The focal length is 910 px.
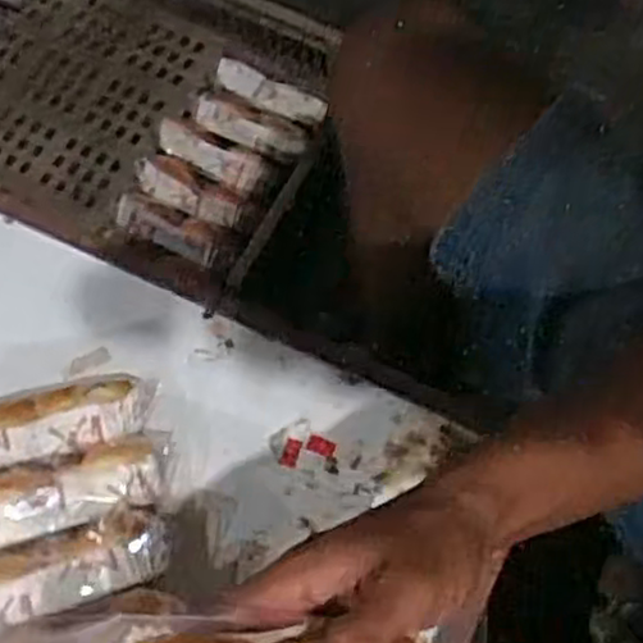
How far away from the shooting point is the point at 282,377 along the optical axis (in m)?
0.677

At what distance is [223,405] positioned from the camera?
2.199ft

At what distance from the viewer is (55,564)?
56.4cm

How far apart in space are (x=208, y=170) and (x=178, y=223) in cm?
7.0

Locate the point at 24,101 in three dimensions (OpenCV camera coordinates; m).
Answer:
(-0.335, -0.247, 1.014)

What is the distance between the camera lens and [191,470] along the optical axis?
650mm

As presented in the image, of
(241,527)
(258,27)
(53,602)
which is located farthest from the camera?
(258,27)

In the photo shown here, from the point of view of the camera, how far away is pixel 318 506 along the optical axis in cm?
64.5

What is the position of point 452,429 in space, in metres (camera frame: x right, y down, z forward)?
(0.091, 0.076, 0.647)

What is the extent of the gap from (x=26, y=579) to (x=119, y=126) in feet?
1.869

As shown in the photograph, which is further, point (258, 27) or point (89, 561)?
point (258, 27)

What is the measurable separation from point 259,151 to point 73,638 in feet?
1.878

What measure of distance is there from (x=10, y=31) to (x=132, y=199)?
0.285 m

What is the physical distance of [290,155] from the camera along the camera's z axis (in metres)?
0.970

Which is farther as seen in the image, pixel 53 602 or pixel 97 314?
pixel 97 314

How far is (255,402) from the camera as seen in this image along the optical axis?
0.671 m

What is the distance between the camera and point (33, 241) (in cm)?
70.0

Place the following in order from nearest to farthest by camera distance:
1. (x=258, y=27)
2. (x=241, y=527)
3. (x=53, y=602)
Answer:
(x=53, y=602) → (x=241, y=527) → (x=258, y=27)

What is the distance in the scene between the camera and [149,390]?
66.9 cm

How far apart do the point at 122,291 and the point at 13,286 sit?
8.2cm

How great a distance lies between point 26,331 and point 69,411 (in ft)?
0.349

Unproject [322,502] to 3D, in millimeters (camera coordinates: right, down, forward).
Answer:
(-1, 127, 646)
